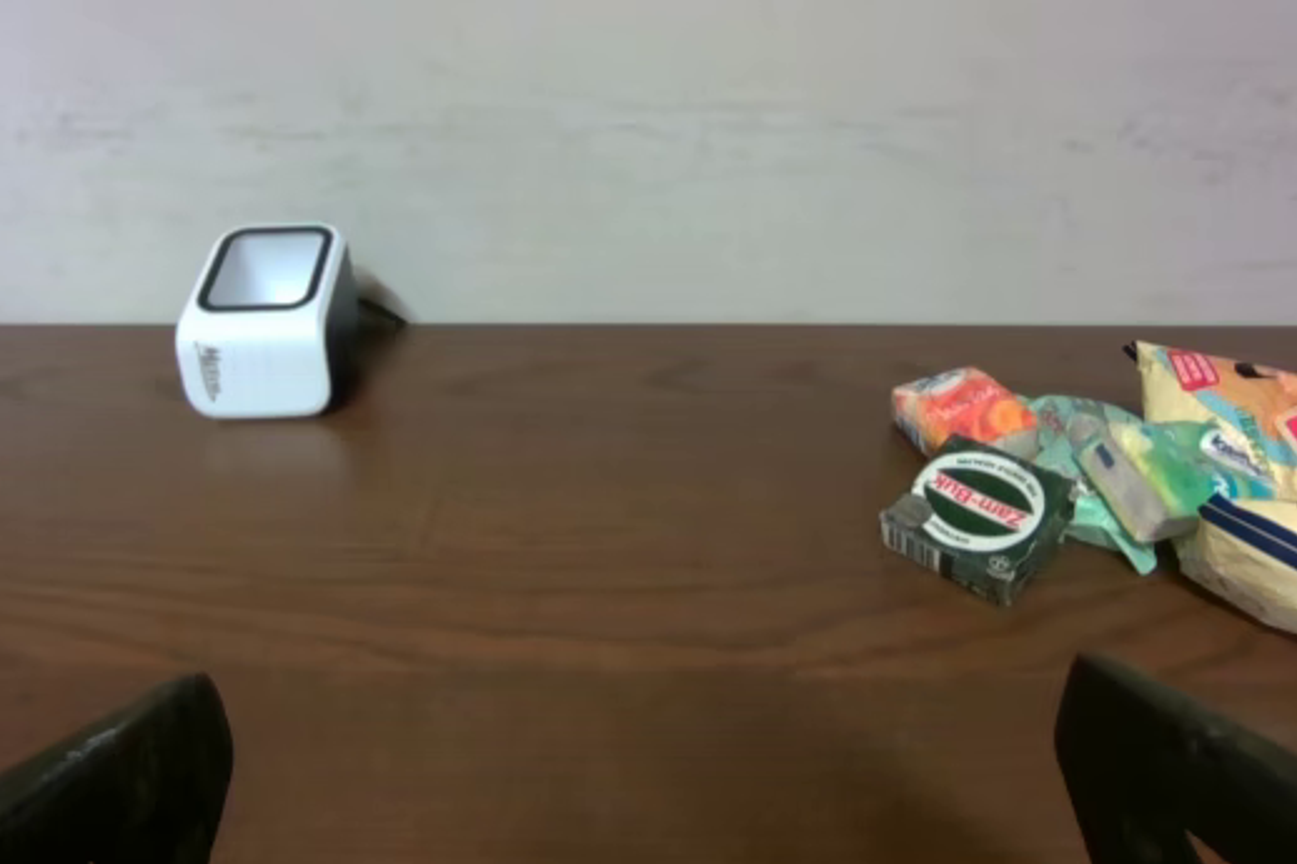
the depth at the teal packet near (x=1095, y=527)? 38.1 cm
What would you say the width of the green Zam-Buk box is? 6.5 cm
How distant is the green Zam-Buk box near (x=977, y=522) from the teal packet near (x=1095, y=527)? 7.1 cm
